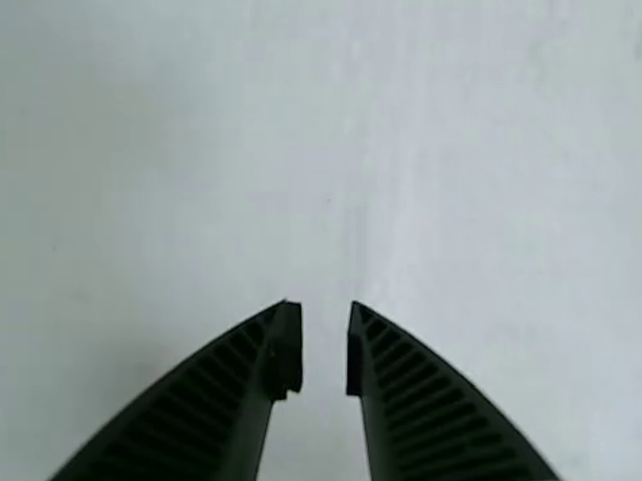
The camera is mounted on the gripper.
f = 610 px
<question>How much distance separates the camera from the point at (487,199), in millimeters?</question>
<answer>about 206 millimeters</answer>
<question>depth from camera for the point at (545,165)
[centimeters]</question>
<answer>about 20.1 centimeters</answer>
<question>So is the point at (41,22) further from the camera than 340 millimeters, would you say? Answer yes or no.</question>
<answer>no</answer>
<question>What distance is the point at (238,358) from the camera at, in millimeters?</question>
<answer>about 115 millimeters</answer>
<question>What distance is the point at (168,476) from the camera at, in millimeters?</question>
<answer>about 87 millimeters</answer>
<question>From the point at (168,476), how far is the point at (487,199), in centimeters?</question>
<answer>about 15.0 centimeters</answer>
